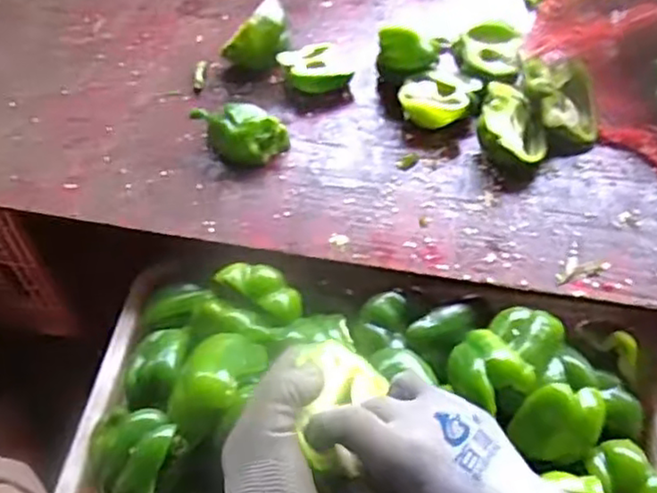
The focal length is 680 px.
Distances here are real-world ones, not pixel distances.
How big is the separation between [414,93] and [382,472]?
475 mm

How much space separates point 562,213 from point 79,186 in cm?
47.8

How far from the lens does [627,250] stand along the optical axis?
0.612m

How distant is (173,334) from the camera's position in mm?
631

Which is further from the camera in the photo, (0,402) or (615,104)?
(0,402)

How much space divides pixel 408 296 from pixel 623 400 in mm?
202

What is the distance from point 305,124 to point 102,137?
0.221m

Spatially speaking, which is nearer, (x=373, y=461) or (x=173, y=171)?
(x=373, y=461)

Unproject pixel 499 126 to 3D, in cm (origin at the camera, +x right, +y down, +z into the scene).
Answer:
(16.8, -11.8, 67.1)

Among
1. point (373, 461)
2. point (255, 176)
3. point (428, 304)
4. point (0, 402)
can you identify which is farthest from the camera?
point (0, 402)

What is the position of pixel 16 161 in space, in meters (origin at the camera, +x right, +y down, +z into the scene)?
(-0.329, -0.090, 0.729)

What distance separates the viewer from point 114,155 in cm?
72.9

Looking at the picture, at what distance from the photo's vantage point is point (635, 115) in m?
0.727

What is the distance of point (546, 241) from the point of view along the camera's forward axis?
624 mm

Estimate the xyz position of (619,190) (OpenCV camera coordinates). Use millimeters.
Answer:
(282, -54, 658)

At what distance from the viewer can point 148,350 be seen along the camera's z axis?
618 mm

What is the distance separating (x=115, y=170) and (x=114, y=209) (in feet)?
0.193

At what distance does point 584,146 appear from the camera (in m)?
0.692

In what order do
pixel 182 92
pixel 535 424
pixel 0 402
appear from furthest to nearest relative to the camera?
1. pixel 0 402
2. pixel 182 92
3. pixel 535 424

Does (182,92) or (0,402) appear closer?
(182,92)

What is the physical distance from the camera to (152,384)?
1.919 feet

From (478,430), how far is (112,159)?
51.7 centimetres

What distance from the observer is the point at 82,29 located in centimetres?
87.7
